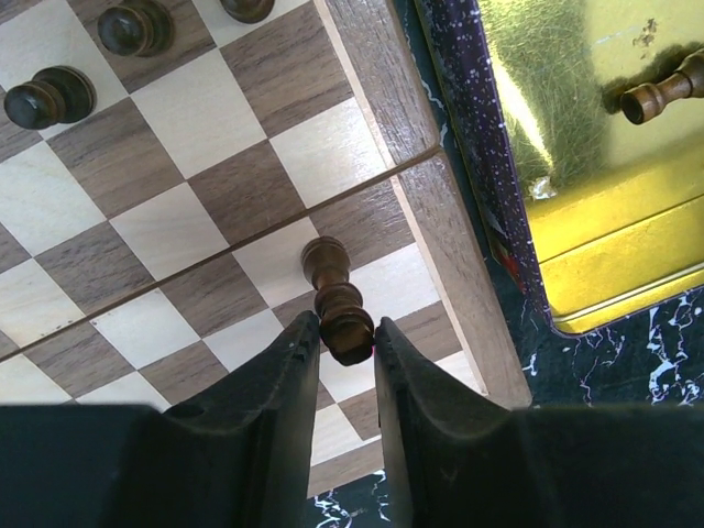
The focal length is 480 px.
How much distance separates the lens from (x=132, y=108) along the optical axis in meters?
0.144

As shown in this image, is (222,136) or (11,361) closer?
(222,136)

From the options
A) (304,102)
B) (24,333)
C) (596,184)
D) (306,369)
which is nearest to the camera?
(306,369)

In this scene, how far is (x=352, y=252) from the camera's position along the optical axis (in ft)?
0.580

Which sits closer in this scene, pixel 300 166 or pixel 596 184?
pixel 300 166

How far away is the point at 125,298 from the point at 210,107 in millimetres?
78

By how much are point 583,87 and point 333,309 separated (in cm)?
12.8

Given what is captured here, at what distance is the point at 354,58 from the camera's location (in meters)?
0.145

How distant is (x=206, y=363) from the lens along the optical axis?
7.62 inches

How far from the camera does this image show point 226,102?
5.77 inches

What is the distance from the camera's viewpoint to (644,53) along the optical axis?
17.5 cm

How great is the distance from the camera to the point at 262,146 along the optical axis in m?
0.154

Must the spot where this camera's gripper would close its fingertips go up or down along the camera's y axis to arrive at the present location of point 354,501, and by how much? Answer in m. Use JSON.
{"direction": "down", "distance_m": 0.127}

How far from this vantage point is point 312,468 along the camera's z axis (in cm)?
23.3

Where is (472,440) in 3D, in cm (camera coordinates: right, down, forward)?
(1.0, 1.5, 4.1)

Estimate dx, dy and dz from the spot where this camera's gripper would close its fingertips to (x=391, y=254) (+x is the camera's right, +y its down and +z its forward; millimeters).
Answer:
(17, -23, 30)

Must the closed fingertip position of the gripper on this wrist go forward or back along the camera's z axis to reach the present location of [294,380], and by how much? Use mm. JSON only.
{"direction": "back", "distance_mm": 57}

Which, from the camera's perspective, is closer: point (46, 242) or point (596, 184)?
point (46, 242)

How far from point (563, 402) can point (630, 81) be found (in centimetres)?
17.4

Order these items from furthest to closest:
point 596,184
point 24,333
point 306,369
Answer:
point 596,184
point 24,333
point 306,369

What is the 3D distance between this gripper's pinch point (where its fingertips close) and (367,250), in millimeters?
38

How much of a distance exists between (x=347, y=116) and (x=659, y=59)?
12.3 cm

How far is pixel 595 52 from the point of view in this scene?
0.172 metres

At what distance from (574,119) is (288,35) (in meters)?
0.114

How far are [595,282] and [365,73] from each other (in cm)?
12.3

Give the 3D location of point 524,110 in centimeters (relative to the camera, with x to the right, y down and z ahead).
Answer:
(6.5, -5.8, 17.9)

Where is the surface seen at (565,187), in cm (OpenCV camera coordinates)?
(8.9, -3.2, 19.8)
